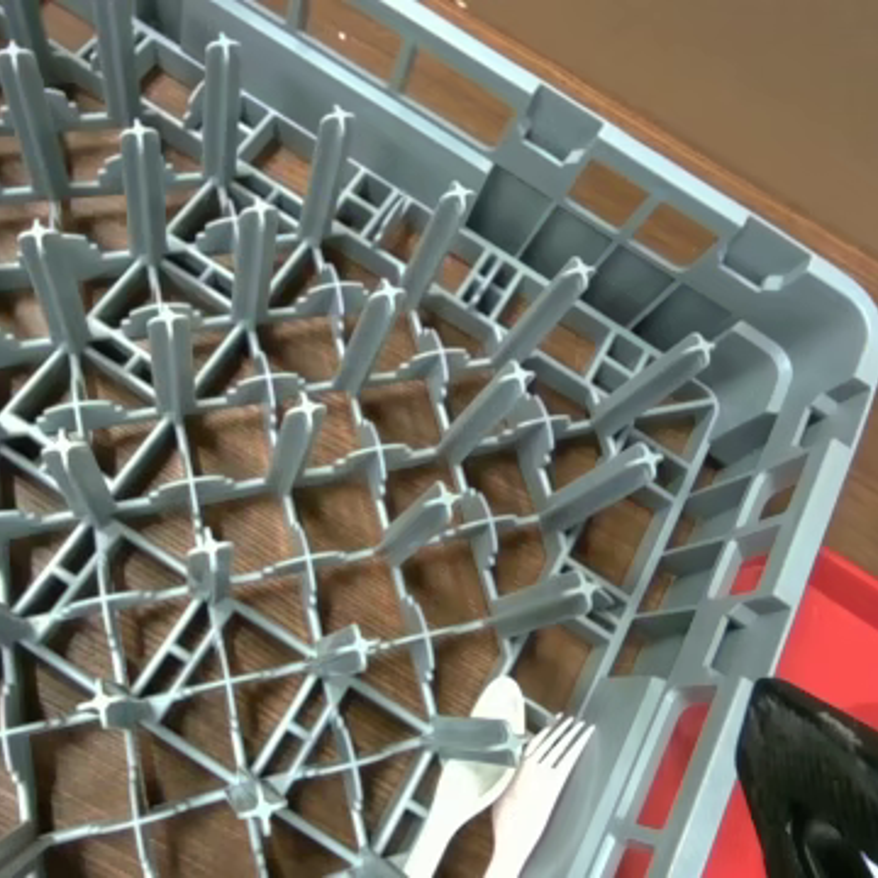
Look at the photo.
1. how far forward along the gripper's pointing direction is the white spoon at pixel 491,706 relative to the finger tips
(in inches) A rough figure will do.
6 inches or so.
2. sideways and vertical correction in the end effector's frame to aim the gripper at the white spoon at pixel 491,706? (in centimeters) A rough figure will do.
Go 5 centimeters to the right and 15 centimeters down.
